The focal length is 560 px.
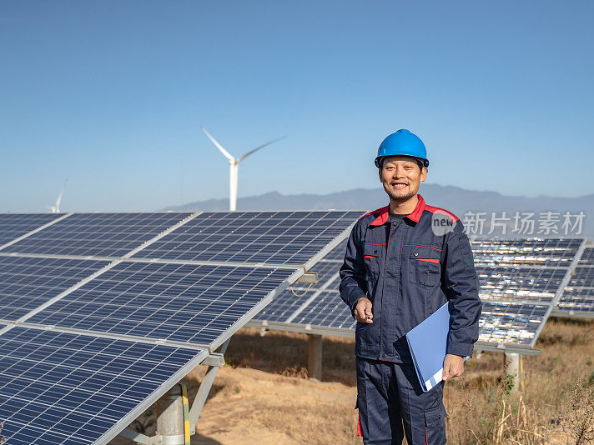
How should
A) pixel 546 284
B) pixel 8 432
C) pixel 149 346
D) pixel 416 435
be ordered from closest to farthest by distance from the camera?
pixel 416 435
pixel 8 432
pixel 149 346
pixel 546 284

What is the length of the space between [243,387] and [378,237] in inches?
418

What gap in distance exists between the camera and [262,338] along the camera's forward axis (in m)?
20.8

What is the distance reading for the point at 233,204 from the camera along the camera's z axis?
23.7 meters

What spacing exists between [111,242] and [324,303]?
615 cm

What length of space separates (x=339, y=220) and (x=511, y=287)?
7424 mm

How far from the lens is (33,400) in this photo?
21.0ft

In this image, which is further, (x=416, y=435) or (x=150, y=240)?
(x=150, y=240)

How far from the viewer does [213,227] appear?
1106cm

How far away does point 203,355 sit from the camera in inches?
264

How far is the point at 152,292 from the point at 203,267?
37.4 inches

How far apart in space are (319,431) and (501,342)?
4535 mm

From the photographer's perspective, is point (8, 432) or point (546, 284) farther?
point (546, 284)

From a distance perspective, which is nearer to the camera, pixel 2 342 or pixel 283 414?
pixel 2 342

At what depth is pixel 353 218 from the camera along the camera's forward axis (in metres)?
9.96

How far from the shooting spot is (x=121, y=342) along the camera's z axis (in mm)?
7423

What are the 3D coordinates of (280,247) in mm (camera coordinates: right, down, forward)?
(-270, 422, 9293)

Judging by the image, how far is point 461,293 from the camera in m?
4.40

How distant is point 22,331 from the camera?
8.26 m

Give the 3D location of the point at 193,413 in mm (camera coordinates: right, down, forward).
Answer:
(-1345, 2480, 7241)

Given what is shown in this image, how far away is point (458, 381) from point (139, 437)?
341 inches

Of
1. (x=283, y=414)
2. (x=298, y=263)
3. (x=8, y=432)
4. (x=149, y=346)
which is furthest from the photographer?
(x=283, y=414)

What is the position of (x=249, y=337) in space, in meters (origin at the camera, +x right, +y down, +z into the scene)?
(-1.81, 4.32, 21.10)
